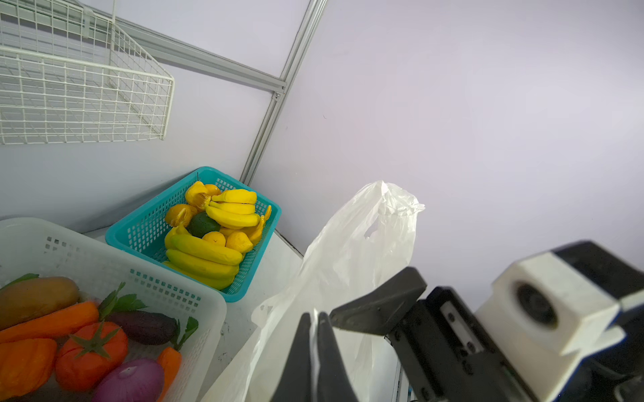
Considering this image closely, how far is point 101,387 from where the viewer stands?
280 mm

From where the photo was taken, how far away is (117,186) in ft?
1.593

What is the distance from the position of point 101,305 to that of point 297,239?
544 mm

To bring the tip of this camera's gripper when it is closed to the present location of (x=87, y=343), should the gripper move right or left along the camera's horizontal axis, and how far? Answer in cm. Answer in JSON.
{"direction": "left", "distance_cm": 30.8}

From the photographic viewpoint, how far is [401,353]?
0.624ft

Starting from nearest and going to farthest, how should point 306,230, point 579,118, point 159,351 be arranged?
point 159,351 → point 579,118 → point 306,230

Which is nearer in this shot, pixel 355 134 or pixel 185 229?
pixel 185 229

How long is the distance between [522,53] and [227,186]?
767 millimetres

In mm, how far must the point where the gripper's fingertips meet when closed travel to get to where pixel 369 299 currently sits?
84

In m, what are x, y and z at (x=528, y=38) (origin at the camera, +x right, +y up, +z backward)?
(0.425, 0.299, -0.450)

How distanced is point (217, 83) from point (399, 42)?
1.464 feet

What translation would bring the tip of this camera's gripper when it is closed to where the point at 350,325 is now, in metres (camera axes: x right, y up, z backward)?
(0.027, -0.038, -0.075)

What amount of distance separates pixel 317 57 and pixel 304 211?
444 millimetres

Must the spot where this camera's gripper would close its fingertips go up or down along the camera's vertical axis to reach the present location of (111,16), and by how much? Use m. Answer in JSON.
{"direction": "up", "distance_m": 0.291}

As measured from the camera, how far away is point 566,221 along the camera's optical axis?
1.599 feet

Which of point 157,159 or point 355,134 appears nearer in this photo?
point 157,159

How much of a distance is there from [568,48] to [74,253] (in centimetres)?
93.7

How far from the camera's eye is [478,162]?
534 millimetres

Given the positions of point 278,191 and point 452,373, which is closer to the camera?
point 452,373

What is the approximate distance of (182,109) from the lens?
50.1cm

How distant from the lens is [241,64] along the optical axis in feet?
1.756

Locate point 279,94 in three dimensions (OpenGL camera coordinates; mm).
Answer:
(-112, 300, -698)

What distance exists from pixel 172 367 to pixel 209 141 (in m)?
0.479

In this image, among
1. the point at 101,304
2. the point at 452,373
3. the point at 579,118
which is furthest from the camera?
the point at 579,118

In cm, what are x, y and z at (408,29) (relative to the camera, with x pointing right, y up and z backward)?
(22.0, 37.5, -53.5)

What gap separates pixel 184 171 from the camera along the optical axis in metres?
0.611

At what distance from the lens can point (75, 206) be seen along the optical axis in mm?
441
